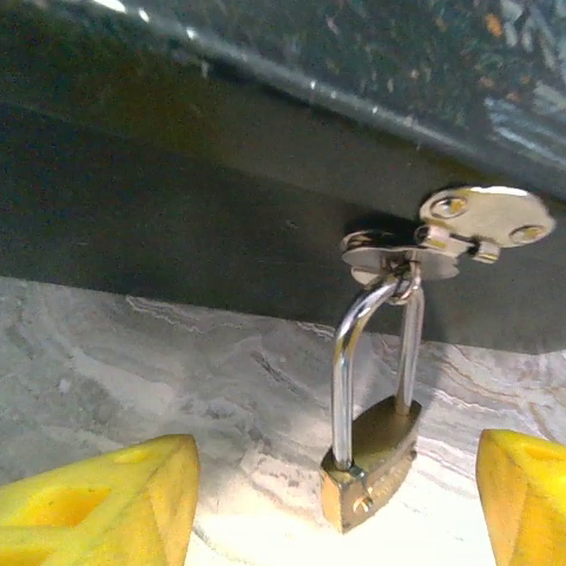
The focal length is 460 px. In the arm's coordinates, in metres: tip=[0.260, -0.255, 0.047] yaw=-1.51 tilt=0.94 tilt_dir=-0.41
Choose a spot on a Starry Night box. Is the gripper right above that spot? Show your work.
Starry Night box: pixel (418, 71)
Spot straight below the gripper: (268, 458)
Offset right in the image ≈ -0.020 m (as if seen from straight overhead; perspective puts the point's pixel right of the landing spot)
Offset up in the image ≈ 0.044 m
Image right, in the arm's axes = (cos(yaw), sin(yaw)) = (cos(-1.51), sin(-1.51)) = (0.061, -0.998)
Image up, in the arm's axes = (-sin(yaw), cos(yaw)) = (0.998, 0.061)
Move = offset right × image right + offset up × image up = -0.020 × (0.061, -0.998) + 0.044 × (0.998, 0.061) = (0.043, 0.023) m
Target = tip + move = (0.260, -0.255) + (0.043, 0.023) = (0.303, -0.232) m
Distance to move = √(0.043² + 0.023²) = 0.049 m
Lined up (within 0.02 m)? 0.049 ≥ 0.02, so no
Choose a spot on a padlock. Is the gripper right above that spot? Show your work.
Padlock: pixel (370, 466)
Spot straight below the gripper: (268, 458)
Offset right in the image ≈ 0.014 m
Offset up in the image ≈ -0.002 m
Image right, in the arm's axes = (cos(yaw), sin(yaw)) = (cos(-1.51), sin(-1.51)) = (0.061, -0.998)
Image up, in the arm's axes = (-sin(yaw), cos(yaw)) = (0.998, 0.061)
Move = offset right × image right + offset up × image up = 0.014 × (0.061, -0.998) + (-0.002) × (0.998, 0.061) = (-0.001, -0.014) m
Target = tip + move = (0.260, -0.255) + (-0.001, -0.014) = (0.259, -0.269) m
Distance to move = √((-0.001)² + (-0.014)²) = 0.014 m
Lined up (within 0.02 m)? 0.014 < 0.02, so yes
